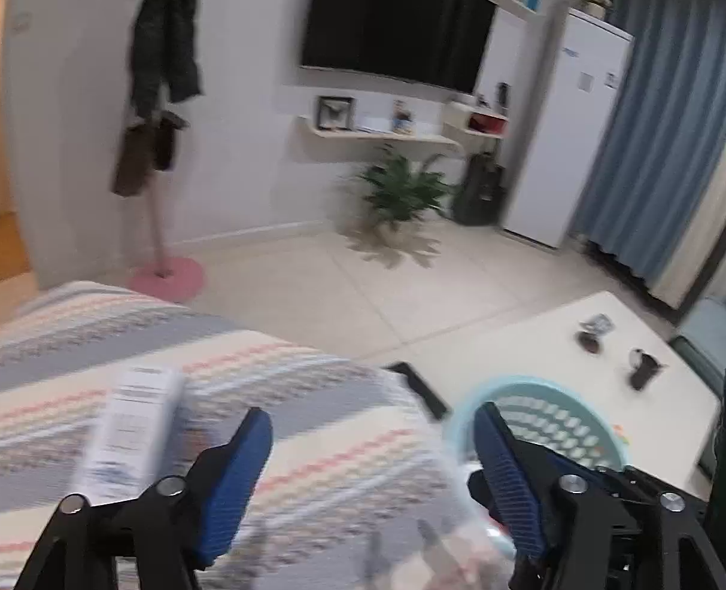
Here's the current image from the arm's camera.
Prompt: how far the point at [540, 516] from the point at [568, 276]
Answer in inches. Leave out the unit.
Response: 98.1

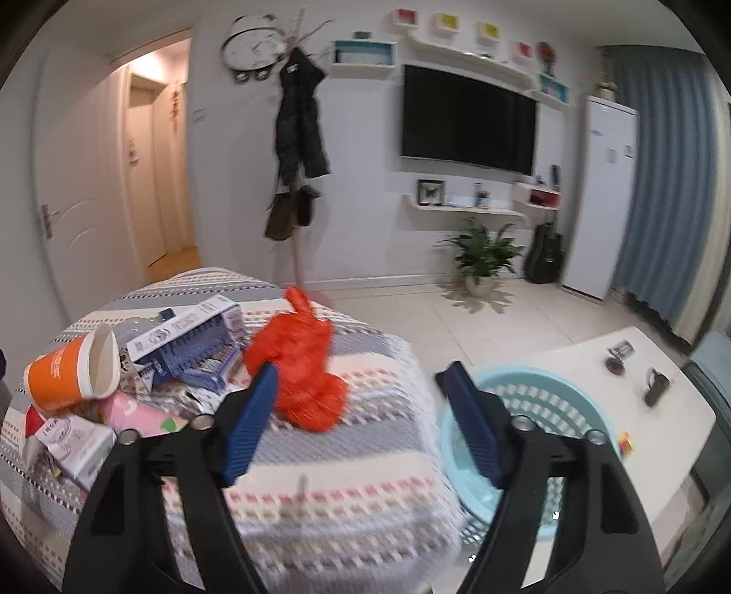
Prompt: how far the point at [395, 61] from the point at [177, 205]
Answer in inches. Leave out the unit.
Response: 108.3

